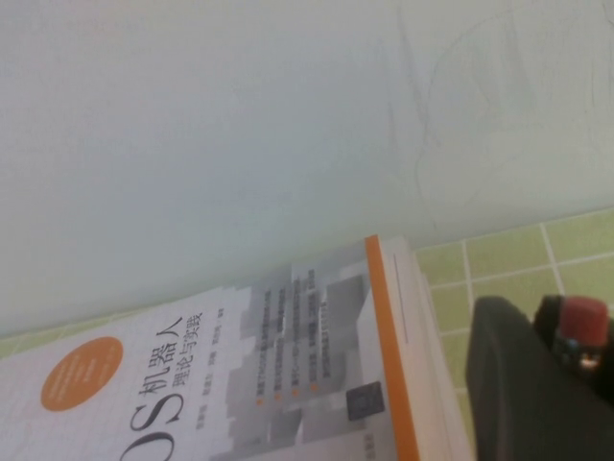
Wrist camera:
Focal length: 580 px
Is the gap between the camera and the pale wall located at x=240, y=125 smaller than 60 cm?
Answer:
Yes.
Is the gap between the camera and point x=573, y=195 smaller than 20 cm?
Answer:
No.
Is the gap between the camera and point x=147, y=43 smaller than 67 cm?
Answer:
Yes.
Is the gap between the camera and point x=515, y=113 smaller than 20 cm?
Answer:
No.
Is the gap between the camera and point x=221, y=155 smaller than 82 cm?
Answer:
Yes.
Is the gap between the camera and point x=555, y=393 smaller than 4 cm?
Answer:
No.
